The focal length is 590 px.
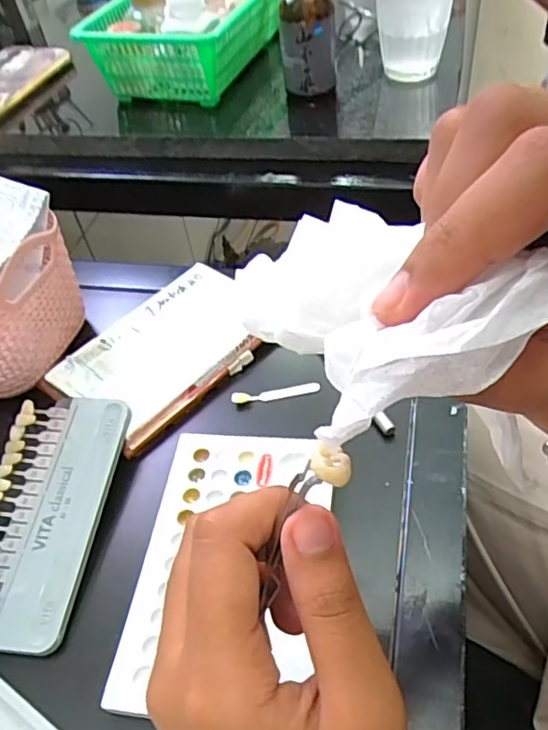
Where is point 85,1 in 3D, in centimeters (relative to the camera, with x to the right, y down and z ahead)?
(-24.4, -47.0, 83.1)

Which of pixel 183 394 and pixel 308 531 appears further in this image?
pixel 183 394

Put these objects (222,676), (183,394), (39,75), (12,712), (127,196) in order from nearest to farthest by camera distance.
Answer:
(222,676) → (12,712) → (183,394) → (127,196) → (39,75)

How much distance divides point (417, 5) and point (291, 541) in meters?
0.462

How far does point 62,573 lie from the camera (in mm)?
297

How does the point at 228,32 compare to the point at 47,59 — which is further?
the point at 47,59

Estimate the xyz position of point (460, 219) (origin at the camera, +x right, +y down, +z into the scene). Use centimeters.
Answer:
(3.6, -2.7, 11.3)

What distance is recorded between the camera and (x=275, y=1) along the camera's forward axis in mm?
576

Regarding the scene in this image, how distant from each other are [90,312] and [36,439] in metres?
0.137

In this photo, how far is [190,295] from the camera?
435mm

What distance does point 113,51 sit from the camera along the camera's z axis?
0.500 m

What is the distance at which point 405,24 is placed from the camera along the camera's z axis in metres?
0.480

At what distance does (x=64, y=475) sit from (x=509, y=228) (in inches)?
11.35

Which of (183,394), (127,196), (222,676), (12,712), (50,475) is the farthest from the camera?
(127,196)

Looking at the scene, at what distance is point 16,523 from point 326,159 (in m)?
0.338

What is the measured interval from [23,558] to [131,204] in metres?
0.296

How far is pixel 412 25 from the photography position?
480mm

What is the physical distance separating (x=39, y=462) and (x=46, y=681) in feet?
0.397

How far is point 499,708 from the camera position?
0.432 meters

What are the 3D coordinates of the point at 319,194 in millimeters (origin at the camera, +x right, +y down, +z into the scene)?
(35, -126, 454)

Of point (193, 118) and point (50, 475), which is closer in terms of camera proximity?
point (50, 475)

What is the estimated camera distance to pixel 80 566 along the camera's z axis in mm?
302

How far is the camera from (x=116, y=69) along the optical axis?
513 mm
